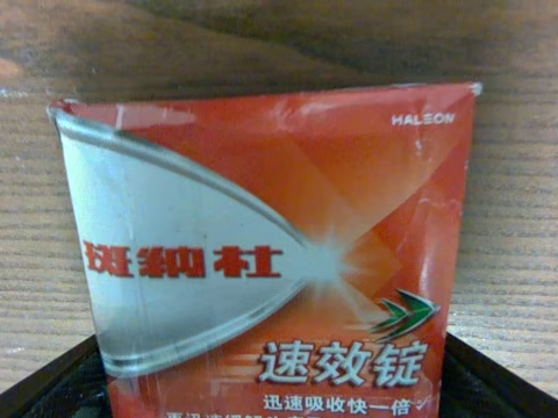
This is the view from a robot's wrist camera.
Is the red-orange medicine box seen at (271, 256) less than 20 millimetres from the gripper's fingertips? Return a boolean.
false
